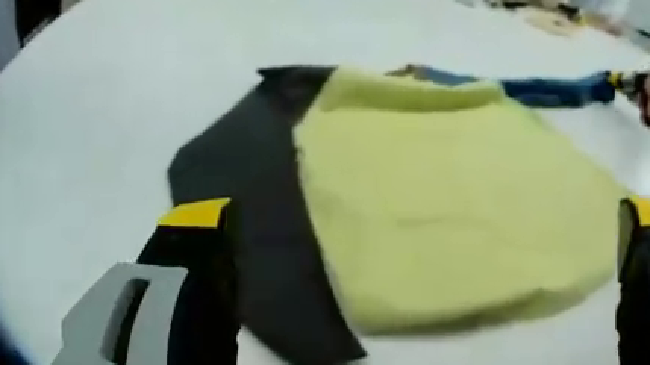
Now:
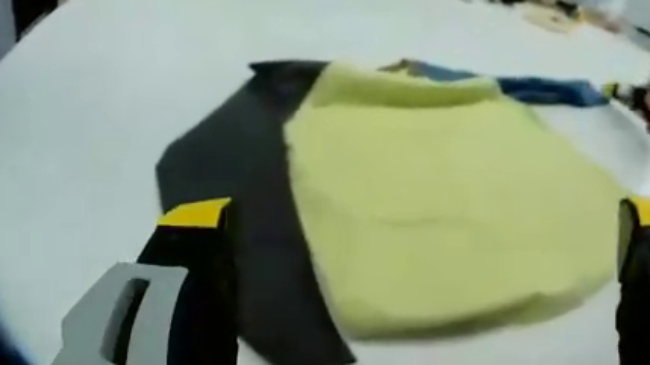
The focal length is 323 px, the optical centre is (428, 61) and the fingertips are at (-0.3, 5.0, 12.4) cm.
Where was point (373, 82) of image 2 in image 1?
[380, 86]
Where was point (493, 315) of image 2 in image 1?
[497, 311]
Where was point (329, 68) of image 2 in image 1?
[336, 73]
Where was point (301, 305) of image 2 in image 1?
[309, 303]
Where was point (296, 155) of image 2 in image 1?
[305, 157]
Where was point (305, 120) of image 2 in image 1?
[313, 123]
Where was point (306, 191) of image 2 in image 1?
[317, 192]
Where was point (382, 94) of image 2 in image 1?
[388, 98]
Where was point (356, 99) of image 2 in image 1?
[363, 102]
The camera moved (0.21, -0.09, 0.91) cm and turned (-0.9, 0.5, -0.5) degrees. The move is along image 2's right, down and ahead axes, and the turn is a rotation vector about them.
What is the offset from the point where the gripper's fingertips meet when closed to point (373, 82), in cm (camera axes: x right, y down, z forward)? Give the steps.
Same point in image 1: (380, 86)
Lens distortion: small
Without the rotation = (380, 86) rotated by (0.9, -0.5, 0.5) degrees = (377, 80)
Shift in x = 377 - 373 = 4 px, too small to triangulate
Estimated depth ≈ 37.0 cm
Right of the camera = (x - centre x) * depth / focal length = (373 - 428) * 37.0 / 323 = -6.3 cm
Down from the camera = (y - centre y) * depth / focal length = (82 - 61) * 37.0 / 323 = 2.4 cm
Offset = (right, down, depth) - fingertips = (-6.3, 2.4, 37.0) - (-0.3, 5.0, 12.4) = (-6.0, -2.6, 24.6) cm
Is that point where the fingertips would close? no
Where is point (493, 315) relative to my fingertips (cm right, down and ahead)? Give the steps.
Same point in image 1: (497, 311)
Lens distortion: too large to triangulate
Estimated depth ≈ 16.6 cm
Right of the camera ≈ 4.4 cm
Down from the camera ≈ 17.4 cm
Offset = (right, down, depth) - fingertips = (4.4, 17.4, 16.6) - (-0.3, 5.0, 12.4) = (4.7, 12.4, 4.2) cm
Is that point where the fingertips would close? no
